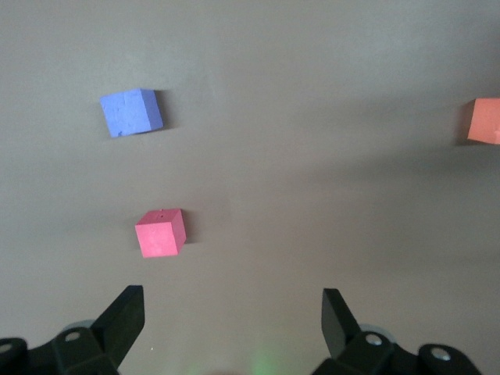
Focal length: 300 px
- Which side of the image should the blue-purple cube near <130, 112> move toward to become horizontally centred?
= right
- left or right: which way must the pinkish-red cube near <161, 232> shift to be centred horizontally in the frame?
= right
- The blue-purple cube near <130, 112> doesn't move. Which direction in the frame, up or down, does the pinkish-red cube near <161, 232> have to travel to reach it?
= up
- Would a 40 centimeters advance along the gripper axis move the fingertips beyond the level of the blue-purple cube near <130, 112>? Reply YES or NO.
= YES
